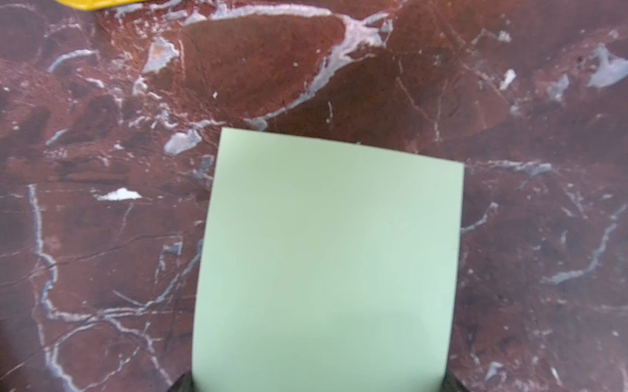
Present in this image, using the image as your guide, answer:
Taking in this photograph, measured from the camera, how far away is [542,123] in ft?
0.355

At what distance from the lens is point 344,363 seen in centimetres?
8.7

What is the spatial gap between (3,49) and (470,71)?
0.562 ft

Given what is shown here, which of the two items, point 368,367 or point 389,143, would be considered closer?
point 368,367

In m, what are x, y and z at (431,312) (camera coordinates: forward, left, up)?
(0.090, -0.036, -0.034)

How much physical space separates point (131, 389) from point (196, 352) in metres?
0.030

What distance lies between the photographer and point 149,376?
0.316 ft

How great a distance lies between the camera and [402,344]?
0.289 feet

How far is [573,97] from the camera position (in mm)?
109

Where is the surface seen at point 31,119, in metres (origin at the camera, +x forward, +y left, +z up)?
(0.110, 0.102, 0.025)

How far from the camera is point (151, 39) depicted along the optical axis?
11.4 cm

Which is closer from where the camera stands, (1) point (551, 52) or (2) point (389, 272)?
(2) point (389, 272)

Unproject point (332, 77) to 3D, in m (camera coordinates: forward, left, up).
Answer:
(0.111, -0.007, 0.040)

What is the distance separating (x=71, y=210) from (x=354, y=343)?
10.5cm

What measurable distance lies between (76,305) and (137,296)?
0.069 ft

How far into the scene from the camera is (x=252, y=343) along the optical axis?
0.288 feet

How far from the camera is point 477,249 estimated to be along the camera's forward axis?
0.334ft

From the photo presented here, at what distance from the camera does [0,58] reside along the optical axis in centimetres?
11.4

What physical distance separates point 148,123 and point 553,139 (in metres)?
0.144

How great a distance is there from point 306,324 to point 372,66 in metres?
0.086
